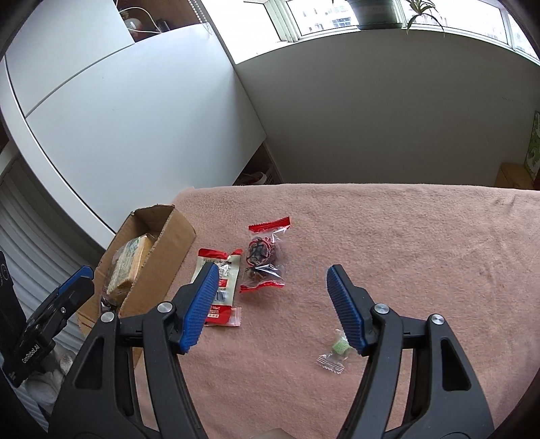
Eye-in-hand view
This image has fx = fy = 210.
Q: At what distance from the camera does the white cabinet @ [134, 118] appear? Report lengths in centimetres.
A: 35.0
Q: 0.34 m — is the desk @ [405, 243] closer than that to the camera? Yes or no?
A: yes
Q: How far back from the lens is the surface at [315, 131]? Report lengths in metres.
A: 0.690
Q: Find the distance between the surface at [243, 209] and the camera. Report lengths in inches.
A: 12.7
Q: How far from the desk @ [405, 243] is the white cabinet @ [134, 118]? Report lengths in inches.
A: 20.8
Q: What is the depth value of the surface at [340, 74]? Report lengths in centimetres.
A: 49.7
